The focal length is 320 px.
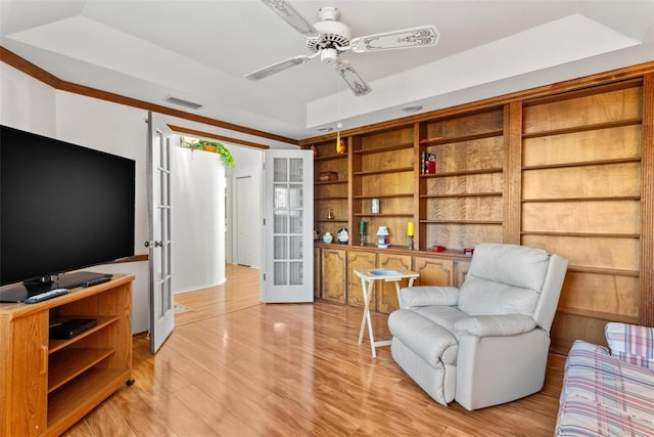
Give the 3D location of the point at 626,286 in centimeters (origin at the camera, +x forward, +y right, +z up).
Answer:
(270, 257, -58)

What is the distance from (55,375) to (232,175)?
6.55 m

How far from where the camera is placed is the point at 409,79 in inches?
128

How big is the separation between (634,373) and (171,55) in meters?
4.00

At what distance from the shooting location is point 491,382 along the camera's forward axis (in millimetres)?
2033

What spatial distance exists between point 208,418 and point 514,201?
315 centimetres

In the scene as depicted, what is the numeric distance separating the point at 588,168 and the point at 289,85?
309 cm

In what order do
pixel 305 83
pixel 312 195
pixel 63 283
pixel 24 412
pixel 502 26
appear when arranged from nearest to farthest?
pixel 24 412 < pixel 63 283 < pixel 502 26 < pixel 305 83 < pixel 312 195

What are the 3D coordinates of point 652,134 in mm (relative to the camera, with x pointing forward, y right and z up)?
(2453, 2527, 650)

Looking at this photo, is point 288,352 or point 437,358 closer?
point 437,358

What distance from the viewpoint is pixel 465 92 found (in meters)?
3.01

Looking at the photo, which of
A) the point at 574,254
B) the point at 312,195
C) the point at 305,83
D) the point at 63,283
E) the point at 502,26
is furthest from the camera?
the point at 312,195

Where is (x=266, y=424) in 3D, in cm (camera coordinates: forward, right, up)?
(192, -37, -125)

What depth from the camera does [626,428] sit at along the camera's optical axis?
1270mm

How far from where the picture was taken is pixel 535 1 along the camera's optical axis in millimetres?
2164

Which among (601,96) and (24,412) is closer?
(24,412)

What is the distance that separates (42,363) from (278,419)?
132cm

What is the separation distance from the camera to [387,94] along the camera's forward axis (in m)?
3.43

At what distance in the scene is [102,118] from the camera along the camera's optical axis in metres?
3.00

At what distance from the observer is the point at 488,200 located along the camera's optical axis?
350cm

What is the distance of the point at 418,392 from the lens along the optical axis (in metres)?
2.26

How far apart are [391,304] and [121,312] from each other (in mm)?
2888

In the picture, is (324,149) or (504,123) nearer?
(504,123)
